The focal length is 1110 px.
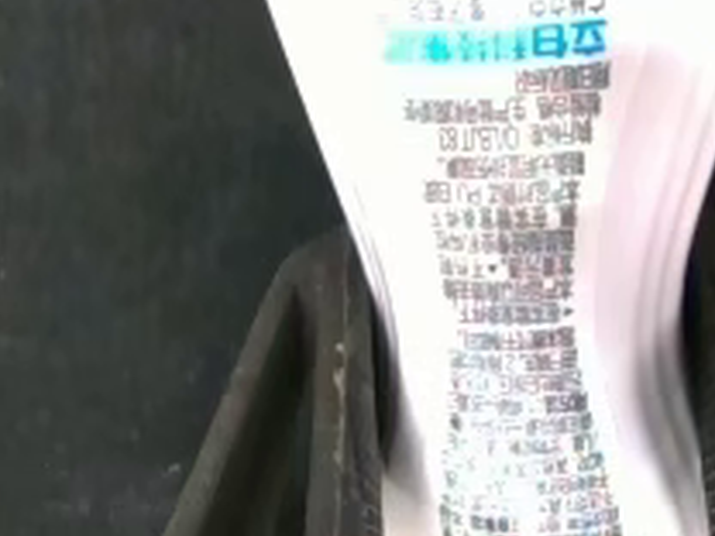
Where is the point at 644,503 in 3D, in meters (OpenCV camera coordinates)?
(0.029, 0.024, 0.111)

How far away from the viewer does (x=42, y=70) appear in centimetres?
12.1

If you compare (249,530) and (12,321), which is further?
(12,321)

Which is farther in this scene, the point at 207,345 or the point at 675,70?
the point at 207,345

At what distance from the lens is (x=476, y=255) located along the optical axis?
102 mm

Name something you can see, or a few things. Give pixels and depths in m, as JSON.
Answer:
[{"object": "bottle", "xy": [524, 91], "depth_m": 0.095}]

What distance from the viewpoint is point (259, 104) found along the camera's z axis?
122 millimetres

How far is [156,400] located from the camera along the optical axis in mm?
134

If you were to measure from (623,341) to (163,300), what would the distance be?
5.4 centimetres

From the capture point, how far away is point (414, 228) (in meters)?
0.101

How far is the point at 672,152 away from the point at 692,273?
1.7cm

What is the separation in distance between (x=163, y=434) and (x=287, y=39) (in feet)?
0.189

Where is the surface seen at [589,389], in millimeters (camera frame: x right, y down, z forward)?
(23, 12, 106)

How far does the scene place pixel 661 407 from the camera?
4.30 inches

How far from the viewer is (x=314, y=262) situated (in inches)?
4.48

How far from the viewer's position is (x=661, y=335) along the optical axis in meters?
0.107

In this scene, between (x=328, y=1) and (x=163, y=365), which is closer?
(x=328, y=1)

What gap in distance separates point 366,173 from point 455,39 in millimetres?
15
